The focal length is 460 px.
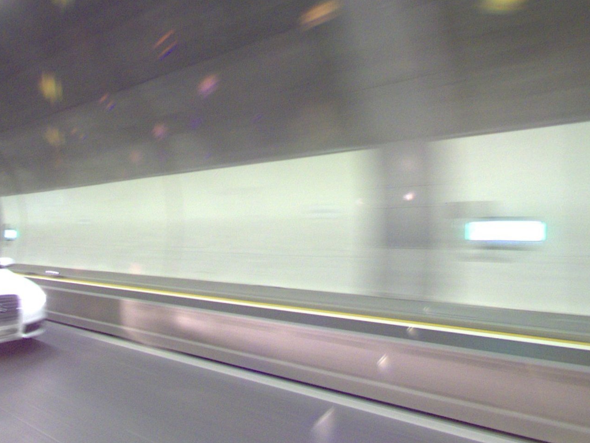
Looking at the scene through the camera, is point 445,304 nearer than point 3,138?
Yes

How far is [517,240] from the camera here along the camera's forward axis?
845cm

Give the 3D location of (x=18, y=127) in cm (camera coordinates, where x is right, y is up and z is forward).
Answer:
(-1016, 335, 1576)

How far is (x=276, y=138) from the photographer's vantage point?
35.6 feet

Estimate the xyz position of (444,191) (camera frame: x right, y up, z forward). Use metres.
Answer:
(2.76, 0.55, 9.16)

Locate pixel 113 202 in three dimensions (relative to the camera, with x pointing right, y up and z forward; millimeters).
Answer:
(-6141, 614, 14984)

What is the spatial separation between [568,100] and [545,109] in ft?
1.00

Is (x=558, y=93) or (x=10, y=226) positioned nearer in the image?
(x=558, y=93)

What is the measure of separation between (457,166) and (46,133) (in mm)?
13391

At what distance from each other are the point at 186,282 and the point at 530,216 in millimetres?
7826

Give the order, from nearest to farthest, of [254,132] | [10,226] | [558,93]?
[558,93] → [254,132] → [10,226]

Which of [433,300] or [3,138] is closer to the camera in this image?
[433,300]

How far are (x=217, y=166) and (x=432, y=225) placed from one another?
5634 millimetres

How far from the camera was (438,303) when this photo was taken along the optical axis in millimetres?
8701

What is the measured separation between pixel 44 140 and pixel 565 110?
15.3 metres

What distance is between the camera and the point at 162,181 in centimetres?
1344

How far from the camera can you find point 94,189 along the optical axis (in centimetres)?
1547

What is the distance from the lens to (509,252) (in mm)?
8521

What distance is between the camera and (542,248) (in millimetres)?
8263

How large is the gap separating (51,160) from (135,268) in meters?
5.86

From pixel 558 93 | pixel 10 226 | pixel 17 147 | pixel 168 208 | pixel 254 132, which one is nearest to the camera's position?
pixel 558 93

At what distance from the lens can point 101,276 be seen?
1351cm

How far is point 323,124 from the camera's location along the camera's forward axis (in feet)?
33.2
